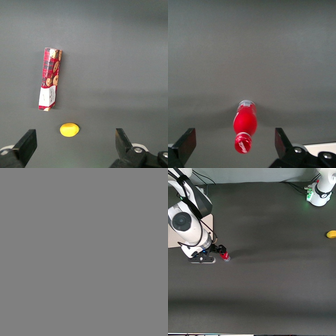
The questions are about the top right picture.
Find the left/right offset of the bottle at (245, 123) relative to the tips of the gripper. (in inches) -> 0.6 inches right or so.
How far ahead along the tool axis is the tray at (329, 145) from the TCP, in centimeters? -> About 22.4 centimeters.
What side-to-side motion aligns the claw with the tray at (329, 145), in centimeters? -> Approximately 26.6 centimeters right.
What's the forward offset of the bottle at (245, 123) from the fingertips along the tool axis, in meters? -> Something like 0.103 meters.
